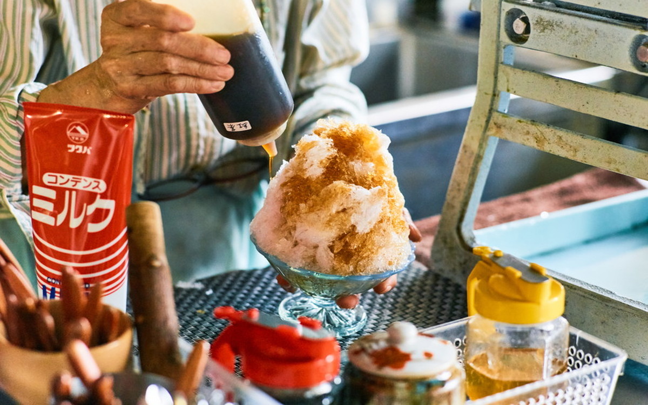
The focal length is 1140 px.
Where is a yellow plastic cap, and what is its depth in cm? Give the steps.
Location: (512, 291)
Opposite edges: (468, 277), (563, 307)
Apparent size = √((563 - 468)² + (307 - 277)²) = 100 px
Physical size ≈ 7.3 cm
Depth = focal length · physical size / apparent size = 1140 · 7.3 / 100 = 83.2 cm
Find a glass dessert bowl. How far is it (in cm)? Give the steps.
Location: (326, 294)
Opposite edges: (258, 251), (404, 269)
Apparent size = √((404 - 258)² + (269 - 251)²) = 147 px
Physical size ≈ 13.1 cm
Depth = focal length · physical size / apparent size = 1140 · 13.1 / 147 = 101.6 cm
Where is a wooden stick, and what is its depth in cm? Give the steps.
Location: (152, 292)
Opposite edges: (140, 201), (163, 375)
Apparent size = √((163 - 140)² + (375 - 201)²) = 176 px
Physical size ≈ 12.1 cm
Depth = focal length · physical size / apparent size = 1140 · 12.1 / 176 = 78.4 cm
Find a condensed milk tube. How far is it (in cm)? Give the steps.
Location: (80, 195)
Opposite edges: (72, 106), (87, 289)
Apparent size = √((87 - 72)² + (289 - 106)²) = 184 px
Physical size ≈ 13.9 cm
Depth = focal length · physical size / apparent size = 1140 · 13.9 / 184 = 86.1 cm
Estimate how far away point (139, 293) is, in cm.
78.0
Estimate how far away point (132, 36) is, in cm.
98.3
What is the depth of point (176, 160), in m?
1.36
